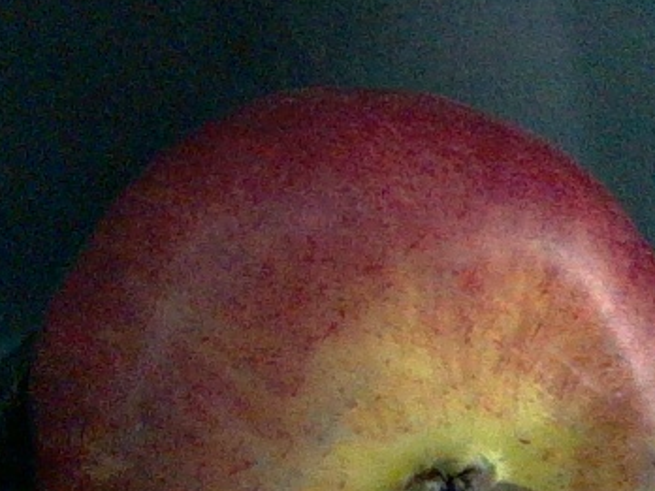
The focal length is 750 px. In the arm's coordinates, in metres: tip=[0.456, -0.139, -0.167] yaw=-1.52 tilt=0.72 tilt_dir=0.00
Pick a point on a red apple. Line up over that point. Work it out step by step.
Red apple: at (377, 371)
Spot straight below the gripper: (350, 357)
Offset right in the picture ≈ -0.003 m
Offset up in the picture ≈ 0.000 m
Picture right, in the arm's axes = (cos(yaw), sin(yaw)) = (cos(-1.52), sin(-1.52)) = (0.051, -0.999)
Picture up, in the arm's axes = (-sin(yaw), cos(yaw)) = (0.999, 0.051)
Move = offset right × picture right + offset up × picture up = -0.003 × (0.051, -0.999) + 0.000 × (0.999, 0.051) = (0.000, 0.003) m
New position = tip + move = (0.456, -0.139) + (0.000, 0.003) = (0.456, -0.136) m
Length of the move = √(0.000² + 0.003²) = 0.003 m
Lined up already (within 0.02 m)? 0.003 < 0.02, so yes
